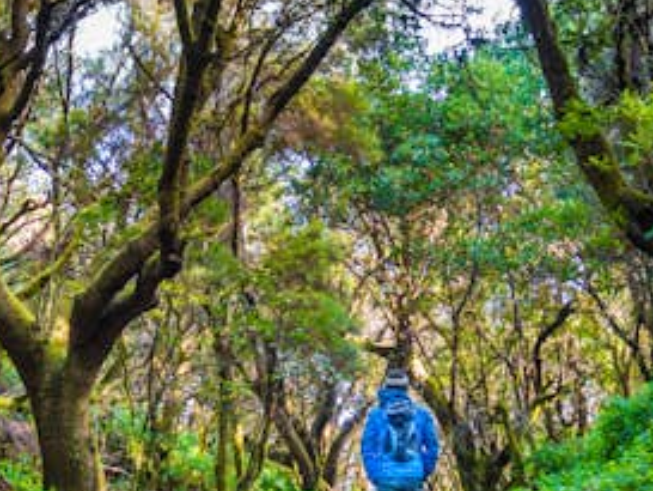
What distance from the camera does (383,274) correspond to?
858 inches

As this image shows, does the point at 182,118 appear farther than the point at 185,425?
No

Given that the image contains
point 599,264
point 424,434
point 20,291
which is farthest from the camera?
point 599,264

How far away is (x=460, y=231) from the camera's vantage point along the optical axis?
2015 centimetres

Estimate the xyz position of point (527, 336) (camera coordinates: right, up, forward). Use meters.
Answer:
(5.28, -2.40, 24.10)

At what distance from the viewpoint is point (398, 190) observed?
19598mm

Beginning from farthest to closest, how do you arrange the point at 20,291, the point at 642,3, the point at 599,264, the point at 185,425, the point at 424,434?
the point at 185,425, the point at 599,264, the point at 20,291, the point at 642,3, the point at 424,434

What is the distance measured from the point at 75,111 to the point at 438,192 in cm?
802

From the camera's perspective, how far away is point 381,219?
68.9ft

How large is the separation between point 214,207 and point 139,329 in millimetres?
7860

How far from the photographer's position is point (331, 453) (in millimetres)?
27157

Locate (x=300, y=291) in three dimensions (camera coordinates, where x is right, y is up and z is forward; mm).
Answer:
(-437, -773, 15513)

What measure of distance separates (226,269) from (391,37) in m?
4.14

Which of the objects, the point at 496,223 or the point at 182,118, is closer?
the point at 182,118

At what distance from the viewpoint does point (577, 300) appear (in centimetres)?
2073

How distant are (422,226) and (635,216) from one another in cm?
1230

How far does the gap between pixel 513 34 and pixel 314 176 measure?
10.4 meters

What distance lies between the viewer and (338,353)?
17.4 m

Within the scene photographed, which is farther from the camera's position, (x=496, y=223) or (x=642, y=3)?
(x=496, y=223)

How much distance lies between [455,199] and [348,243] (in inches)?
141

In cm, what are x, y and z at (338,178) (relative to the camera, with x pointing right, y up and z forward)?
(27, 143, 2016)

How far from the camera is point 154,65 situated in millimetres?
17195

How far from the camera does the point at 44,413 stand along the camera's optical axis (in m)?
11.0
